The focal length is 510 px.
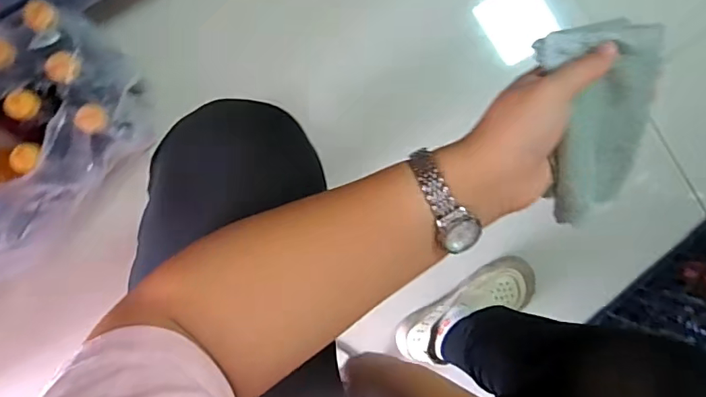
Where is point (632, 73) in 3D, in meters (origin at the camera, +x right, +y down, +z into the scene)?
(0.186, -0.083, 0.338)

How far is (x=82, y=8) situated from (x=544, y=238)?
934mm

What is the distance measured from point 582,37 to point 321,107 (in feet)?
2.188

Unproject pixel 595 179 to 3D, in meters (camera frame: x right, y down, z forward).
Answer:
(0.172, -0.013, 0.363)

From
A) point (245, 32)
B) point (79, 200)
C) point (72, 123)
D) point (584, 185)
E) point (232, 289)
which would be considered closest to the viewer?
point (232, 289)

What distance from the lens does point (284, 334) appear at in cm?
33.1

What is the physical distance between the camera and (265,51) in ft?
2.987

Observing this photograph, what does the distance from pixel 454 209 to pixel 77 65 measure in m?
0.503

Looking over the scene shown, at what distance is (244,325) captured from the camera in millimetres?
318

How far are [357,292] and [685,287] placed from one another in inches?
30.44

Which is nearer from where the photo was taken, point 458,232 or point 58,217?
point 458,232

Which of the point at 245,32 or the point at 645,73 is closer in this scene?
the point at 645,73

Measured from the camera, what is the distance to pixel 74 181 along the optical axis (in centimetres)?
60.5

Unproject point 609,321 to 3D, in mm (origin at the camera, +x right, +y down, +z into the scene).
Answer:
(460, 218, 925)

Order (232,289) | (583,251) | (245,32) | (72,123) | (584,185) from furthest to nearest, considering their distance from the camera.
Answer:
(583,251) → (245,32) → (72,123) → (584,185) → (232,289)

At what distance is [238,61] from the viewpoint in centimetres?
90.7

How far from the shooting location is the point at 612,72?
330mm

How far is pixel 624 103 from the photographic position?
1.143ft

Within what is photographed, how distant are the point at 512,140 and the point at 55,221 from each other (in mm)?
579

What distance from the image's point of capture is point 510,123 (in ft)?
1.013

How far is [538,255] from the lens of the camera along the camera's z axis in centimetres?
108.5

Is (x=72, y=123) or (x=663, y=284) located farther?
(x=663, y=284)

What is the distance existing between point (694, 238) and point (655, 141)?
19.2 centimetres
